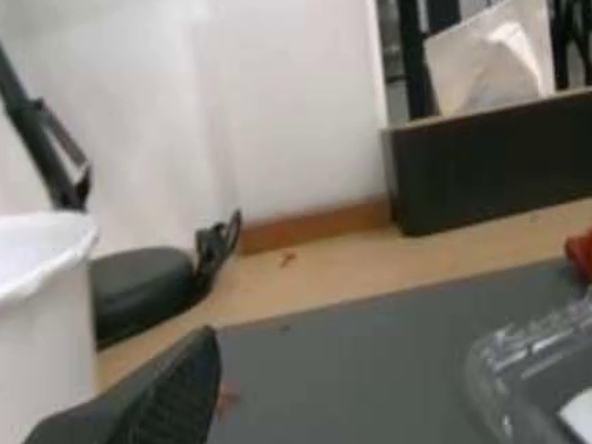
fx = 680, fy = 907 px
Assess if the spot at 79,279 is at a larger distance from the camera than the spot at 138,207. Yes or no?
no
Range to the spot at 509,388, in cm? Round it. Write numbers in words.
thirty-two centimetres
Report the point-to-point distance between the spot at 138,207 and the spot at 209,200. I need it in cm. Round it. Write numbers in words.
seven centimetres
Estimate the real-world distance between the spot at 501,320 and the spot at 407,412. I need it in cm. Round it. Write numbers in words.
ten centimetres
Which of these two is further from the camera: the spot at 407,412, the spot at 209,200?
the spot at 209,200
